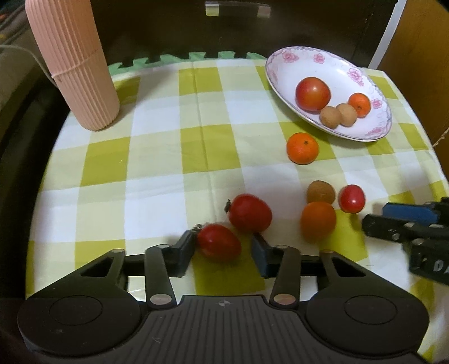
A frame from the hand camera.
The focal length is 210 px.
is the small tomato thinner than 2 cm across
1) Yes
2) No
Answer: 2
